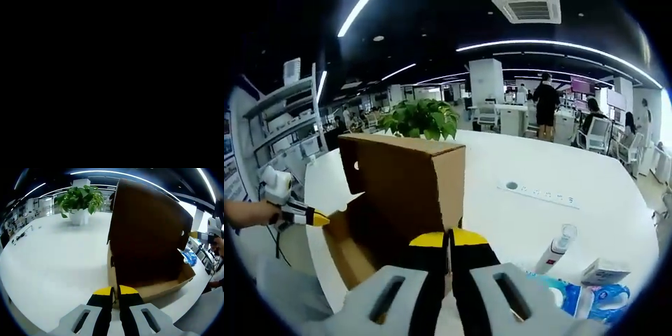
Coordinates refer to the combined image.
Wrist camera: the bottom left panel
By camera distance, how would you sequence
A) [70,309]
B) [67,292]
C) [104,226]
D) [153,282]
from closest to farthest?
[70,309], [67,292], [153,282], [104,226]

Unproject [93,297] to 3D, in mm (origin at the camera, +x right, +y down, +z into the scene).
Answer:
(-21, 52, 75)

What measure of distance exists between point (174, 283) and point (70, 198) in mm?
660

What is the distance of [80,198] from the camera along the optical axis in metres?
0.340

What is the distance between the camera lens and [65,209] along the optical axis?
40.5cm

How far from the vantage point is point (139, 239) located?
0.205 m

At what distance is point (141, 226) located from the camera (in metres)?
0.180

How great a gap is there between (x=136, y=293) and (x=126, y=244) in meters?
0.151

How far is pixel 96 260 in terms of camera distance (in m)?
0.267

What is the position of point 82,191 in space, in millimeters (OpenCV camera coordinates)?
(-172, -340, 304)

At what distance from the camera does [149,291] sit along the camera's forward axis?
174 millimetres

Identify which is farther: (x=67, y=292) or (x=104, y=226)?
(x=104, y=226)

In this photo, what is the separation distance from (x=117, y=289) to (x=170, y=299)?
0.716 ft

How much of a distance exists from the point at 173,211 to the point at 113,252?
22.6 centimetres

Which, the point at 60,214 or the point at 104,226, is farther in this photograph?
the point at 60,214

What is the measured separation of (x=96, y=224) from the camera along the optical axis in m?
0.553

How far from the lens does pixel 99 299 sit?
7.3cm
